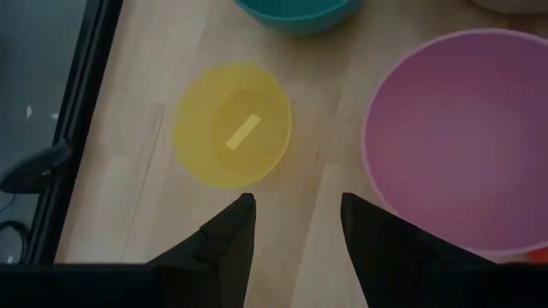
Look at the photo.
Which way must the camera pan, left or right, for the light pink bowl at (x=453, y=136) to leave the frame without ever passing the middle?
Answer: left
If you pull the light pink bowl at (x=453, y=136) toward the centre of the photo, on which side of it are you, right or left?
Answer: left
